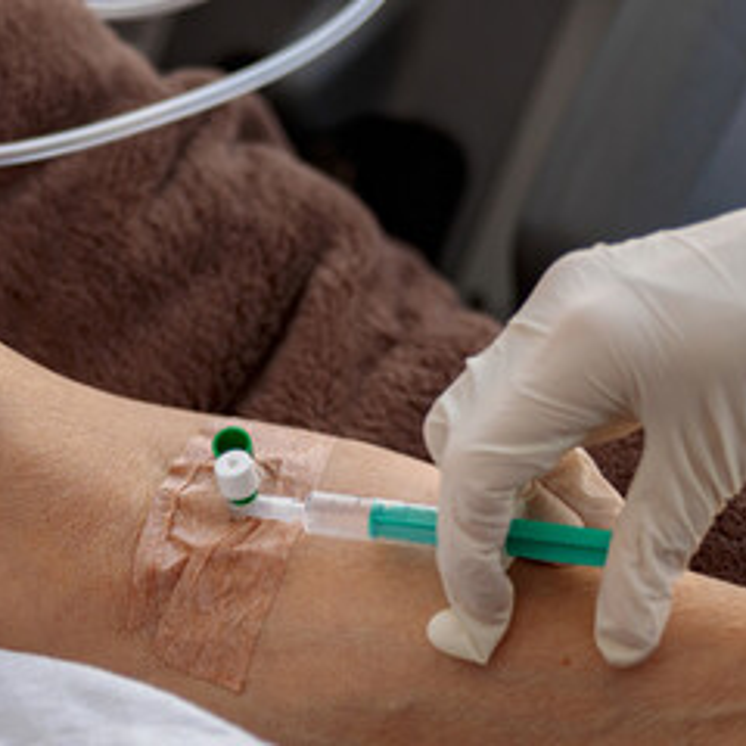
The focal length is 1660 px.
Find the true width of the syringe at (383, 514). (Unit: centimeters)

1.1 cm

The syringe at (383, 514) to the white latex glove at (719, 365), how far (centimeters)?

9.5 cm

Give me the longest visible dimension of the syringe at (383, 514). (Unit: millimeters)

103 mm

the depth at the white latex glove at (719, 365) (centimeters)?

39.7 cm

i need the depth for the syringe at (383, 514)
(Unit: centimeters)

43.1 cm

